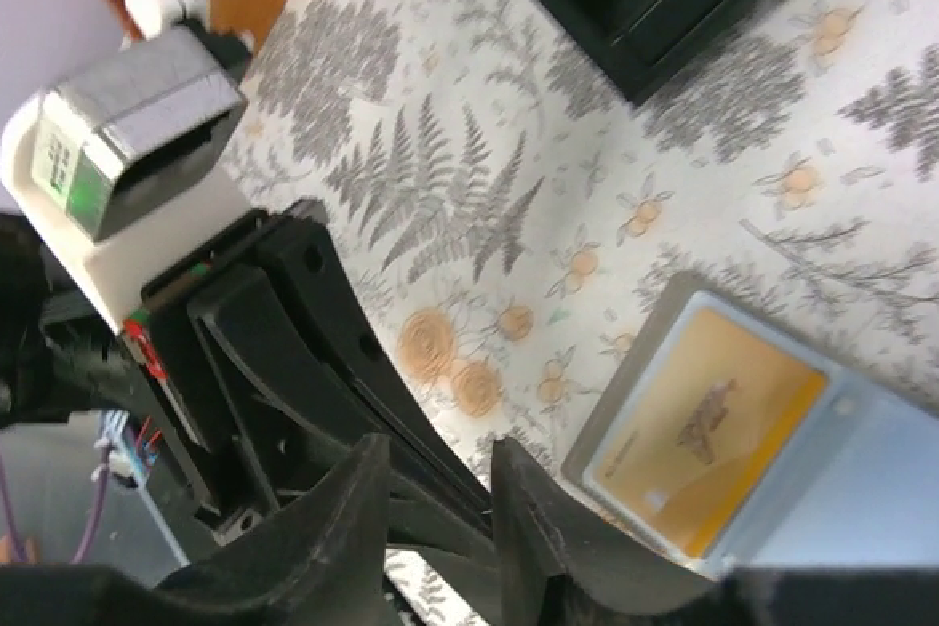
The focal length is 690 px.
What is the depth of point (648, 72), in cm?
27.1
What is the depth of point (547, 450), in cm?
32.4
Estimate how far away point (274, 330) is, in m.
0.194
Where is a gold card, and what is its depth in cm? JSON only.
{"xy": [731, 393], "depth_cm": 26.3}
